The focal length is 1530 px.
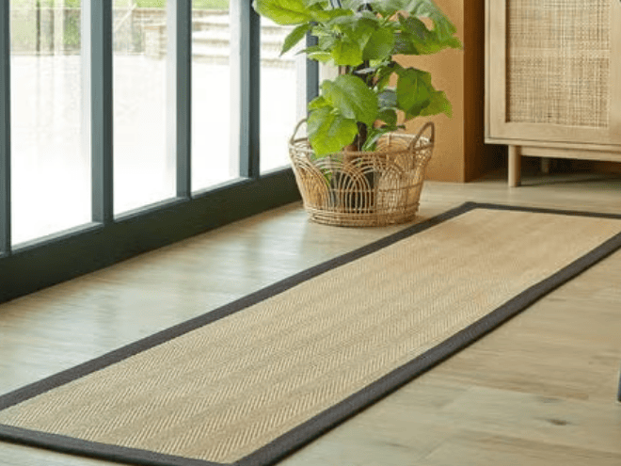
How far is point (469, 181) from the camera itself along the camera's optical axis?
5268 millimetres

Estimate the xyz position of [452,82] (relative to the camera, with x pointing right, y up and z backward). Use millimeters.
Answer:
(481, 511, -5173)

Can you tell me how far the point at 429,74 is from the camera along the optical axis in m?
4.46

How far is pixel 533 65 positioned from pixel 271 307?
1898 millimetres

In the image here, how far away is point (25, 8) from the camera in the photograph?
3.57 metres

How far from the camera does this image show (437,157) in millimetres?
5261

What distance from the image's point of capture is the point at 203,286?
12.1 feet

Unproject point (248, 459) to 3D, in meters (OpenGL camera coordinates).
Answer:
(-0.10, -0.36, -2.41)

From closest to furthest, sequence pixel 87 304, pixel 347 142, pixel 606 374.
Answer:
1. pixel 606 374
2. pixel 87 304
3. pixel 347 142

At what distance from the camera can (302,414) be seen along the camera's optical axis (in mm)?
2653

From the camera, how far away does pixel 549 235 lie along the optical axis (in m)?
4.26

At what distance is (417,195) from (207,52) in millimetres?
748

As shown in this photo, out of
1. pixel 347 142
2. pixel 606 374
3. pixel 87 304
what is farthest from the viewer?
pixel 347 142

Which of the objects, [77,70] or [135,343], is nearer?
[135,343]

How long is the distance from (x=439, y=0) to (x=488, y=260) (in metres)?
1.47

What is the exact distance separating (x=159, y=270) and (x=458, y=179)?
5.45 feet

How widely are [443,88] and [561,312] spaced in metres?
1.90

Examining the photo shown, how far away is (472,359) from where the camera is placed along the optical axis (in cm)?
303

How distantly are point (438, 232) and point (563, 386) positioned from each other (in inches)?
60.1

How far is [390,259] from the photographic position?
3.97 metres

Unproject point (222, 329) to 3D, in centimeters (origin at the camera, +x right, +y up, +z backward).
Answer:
(-19, -21, -324)

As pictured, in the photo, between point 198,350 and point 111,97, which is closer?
point 198,350
